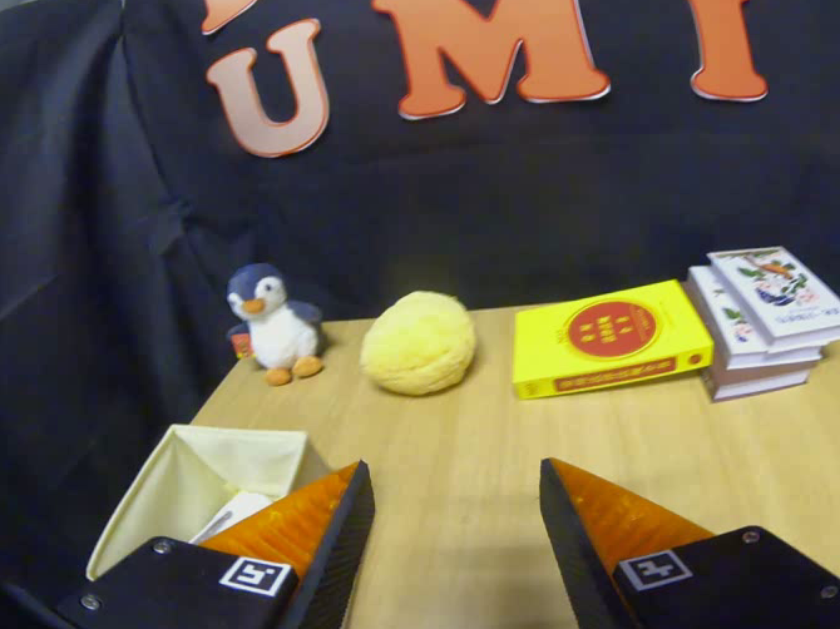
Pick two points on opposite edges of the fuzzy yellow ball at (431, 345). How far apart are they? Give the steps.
Physical size ~ 15.8 cm
Endpoints: (364, 334), (474, 353)
Size in pixels = sqrt((474 - 364)**2 + (353 - 334)**2) = 112 px
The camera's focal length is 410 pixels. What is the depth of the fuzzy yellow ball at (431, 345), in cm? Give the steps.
Distance from the camera = focal length * physical size / size in pixels = 410 * 15.8 / 112 = 57.8 cm
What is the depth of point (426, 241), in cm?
82.6
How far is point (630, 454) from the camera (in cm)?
40.5
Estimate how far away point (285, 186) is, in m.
0.84
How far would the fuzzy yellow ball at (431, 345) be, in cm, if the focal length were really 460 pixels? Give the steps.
Distance from the camera = focal length * physical size / size in pixels = 460 * 15.8 / 112 = 64.9 cm
